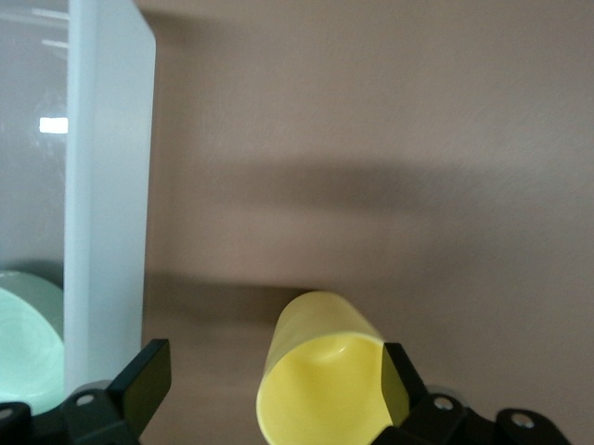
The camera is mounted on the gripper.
Tell me the distance from the camera to the bowl at pixel (x=29, y=333). Answer in a sentence.

From where the picture was taken, the bowl at pixel (x=29, y=333) is about 23.7 cm away.

the cup at pixel (x=320, y=376) further than 20 cm from cam

yes

How far into the scene is pixel (x=251, y=342), counting from the camera? Answer in a sentence.

Looking through the camera, pixel (x=251, y=342) is about 25.2 cm away.

Need depth of pixel (x=565, y=95) from the camera. Answer in a sentence.

The depth at pixel (x=565, y=95) is 23.5 cm.

Judge whether pixel (x=346, y=263) lies more than 60 cm away from the camera.

no

What distance separates pixel (x=158, y=125) from the bowl at pixel (x=29, y=333)? Answer in a sentence.

Taking depth into account, pixel (x=158, y=125) and the bowl at pixel (x=29, y=333) are 16.3 cm apart.

